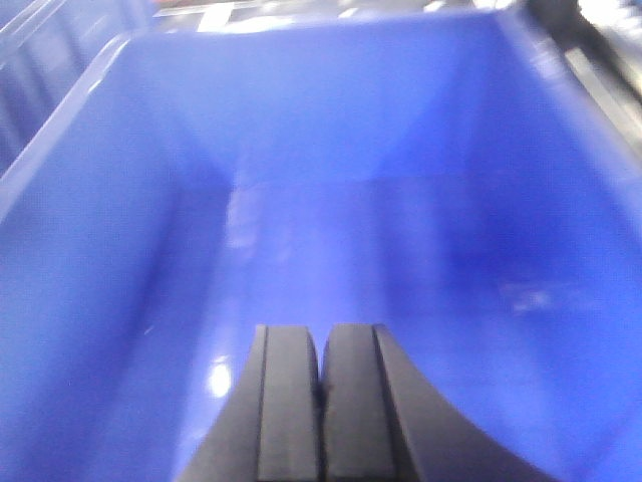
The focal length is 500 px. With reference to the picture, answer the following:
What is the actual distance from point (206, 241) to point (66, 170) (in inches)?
6.63

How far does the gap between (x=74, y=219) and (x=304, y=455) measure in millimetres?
309

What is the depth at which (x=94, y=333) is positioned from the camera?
0.348 meters

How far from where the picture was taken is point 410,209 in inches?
19.52

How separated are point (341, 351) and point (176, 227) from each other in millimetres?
421

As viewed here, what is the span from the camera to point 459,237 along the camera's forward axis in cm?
46.2

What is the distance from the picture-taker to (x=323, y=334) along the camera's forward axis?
1.288 ft

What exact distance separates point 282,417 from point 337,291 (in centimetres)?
34.3

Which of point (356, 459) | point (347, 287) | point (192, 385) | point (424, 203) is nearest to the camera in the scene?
point (356, 459)

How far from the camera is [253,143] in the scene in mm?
505

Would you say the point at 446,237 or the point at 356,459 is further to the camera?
the point at 446,237

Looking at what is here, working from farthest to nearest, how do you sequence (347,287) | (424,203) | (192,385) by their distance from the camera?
(424,203) → (347,287) → (192,385)

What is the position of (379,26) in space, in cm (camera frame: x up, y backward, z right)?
(17.5, -43.9, 5.3)

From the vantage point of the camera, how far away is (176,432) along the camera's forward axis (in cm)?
34.0

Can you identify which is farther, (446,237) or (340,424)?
(446,237)

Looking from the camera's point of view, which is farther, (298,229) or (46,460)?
(298,229)

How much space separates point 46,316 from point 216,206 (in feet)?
0.782

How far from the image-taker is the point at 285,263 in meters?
0.453

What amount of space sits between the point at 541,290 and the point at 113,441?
1.017 ft

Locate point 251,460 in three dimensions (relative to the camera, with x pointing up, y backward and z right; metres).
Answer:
(-0.035, -0.074, -0.010)

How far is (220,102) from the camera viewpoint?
479 mm

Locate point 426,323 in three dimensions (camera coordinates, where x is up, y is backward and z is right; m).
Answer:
(-0.078, -0.393, 0.084)

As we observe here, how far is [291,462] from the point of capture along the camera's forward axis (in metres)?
0.074
